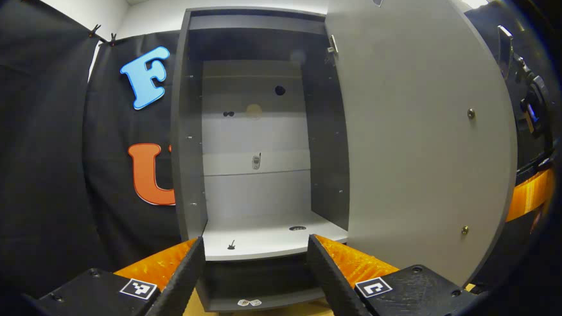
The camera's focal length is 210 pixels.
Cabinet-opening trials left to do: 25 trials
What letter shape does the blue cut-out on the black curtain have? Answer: The blue cut-out is shaped like the letter F.
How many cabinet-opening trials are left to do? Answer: 25 trials
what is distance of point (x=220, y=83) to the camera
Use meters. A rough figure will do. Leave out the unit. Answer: 0.63
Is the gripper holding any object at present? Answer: No, the gripper does not appear to be holding anything.
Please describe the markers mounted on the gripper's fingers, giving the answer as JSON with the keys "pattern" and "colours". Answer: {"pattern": "square fiducial-style marker", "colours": ["black", "white"]}
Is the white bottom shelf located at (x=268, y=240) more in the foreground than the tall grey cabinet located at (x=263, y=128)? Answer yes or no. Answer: Yes
